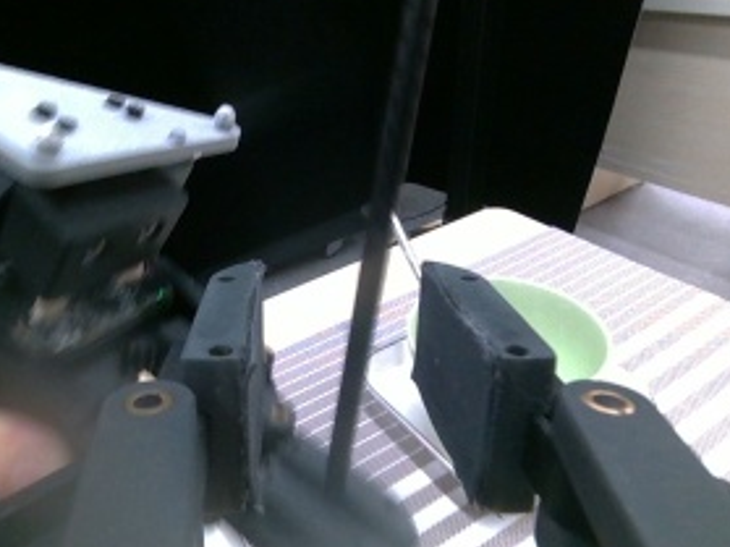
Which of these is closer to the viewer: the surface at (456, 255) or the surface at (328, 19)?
surface at (456, 255)
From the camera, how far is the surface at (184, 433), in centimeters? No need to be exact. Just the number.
6
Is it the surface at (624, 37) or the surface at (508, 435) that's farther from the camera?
surface at (624, 37)
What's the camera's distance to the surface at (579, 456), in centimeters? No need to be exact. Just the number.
6
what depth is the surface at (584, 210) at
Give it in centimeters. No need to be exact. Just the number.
203
